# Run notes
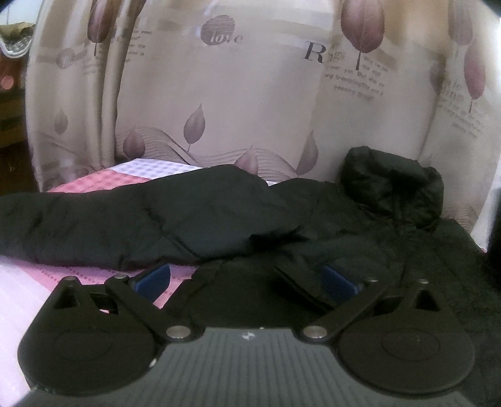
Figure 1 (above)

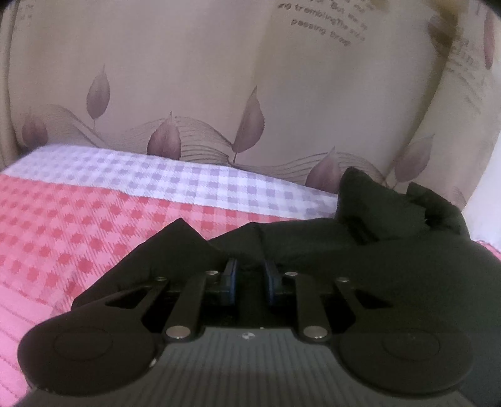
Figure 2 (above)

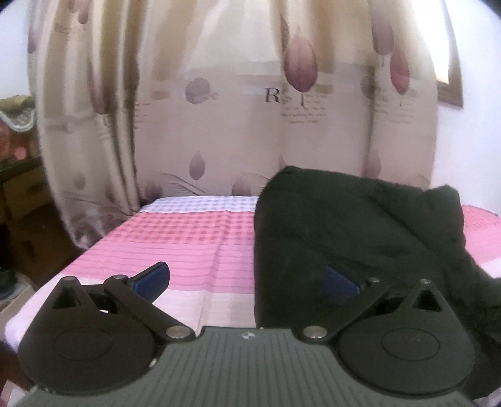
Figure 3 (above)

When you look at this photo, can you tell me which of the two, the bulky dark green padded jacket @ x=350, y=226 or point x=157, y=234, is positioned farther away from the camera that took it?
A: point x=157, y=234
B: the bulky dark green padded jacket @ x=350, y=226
A
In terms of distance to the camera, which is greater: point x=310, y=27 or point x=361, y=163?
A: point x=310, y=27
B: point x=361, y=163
B
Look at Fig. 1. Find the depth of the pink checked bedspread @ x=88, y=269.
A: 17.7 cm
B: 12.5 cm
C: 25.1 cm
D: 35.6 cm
A
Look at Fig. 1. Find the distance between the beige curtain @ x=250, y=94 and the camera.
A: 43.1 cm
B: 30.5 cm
A
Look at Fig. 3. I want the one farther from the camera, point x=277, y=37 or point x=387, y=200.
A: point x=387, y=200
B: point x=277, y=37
B
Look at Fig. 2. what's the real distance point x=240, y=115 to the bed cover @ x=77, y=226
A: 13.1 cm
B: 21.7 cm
B
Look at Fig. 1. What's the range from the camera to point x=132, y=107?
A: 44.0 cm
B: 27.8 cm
A
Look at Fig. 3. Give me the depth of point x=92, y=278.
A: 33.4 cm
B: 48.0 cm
A
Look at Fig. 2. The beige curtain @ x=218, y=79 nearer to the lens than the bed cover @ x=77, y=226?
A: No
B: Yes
A
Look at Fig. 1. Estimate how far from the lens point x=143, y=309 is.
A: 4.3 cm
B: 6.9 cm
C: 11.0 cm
B
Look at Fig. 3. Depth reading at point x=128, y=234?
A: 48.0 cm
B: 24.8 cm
A
